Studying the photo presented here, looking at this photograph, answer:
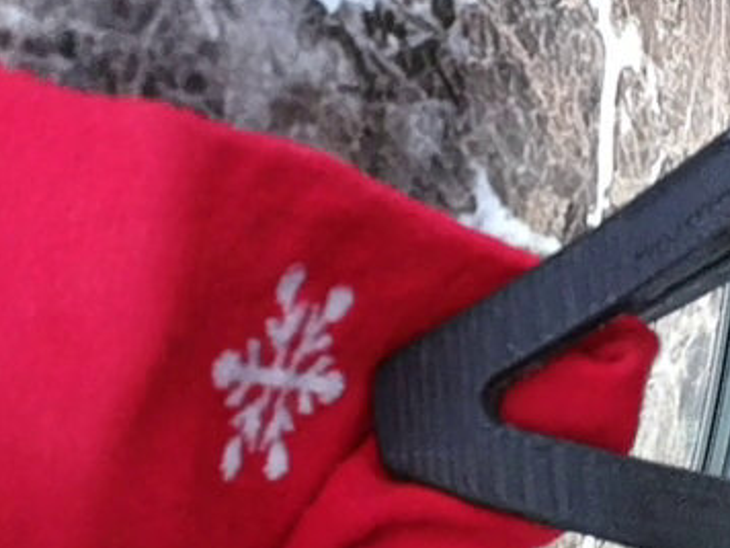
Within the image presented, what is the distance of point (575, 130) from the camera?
0.420ft

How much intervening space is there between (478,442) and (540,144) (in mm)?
61

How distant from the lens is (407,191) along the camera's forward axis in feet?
0.321

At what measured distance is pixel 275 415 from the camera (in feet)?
0.264

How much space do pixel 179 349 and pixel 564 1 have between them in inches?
3.79

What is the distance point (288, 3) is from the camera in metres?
0.080

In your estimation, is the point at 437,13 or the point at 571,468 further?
the point at 437,13

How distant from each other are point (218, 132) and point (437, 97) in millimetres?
43

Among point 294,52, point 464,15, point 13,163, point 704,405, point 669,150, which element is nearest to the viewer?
point 13,163

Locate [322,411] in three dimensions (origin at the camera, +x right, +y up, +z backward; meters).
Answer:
(-0.005, -0.017, -0.085)

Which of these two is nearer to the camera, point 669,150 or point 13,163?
point 13,163

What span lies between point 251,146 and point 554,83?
0.073 metres

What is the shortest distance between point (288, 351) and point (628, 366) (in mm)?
40

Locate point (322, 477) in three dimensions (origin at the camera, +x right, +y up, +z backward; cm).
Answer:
(-0.5, -2.6, -8.7)

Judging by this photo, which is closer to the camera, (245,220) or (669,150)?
(245,220)

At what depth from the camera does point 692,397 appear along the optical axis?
195mm

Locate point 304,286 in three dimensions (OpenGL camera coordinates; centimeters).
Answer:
(-0.7, -0.1, -7.8)

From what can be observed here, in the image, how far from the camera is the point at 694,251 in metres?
0.072

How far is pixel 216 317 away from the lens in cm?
7.2

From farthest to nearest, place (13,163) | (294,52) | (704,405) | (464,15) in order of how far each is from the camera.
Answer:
(704,405), (464,15), (294,52), (13,163)

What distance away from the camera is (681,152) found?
0.555 ft

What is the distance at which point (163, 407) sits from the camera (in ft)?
0.228
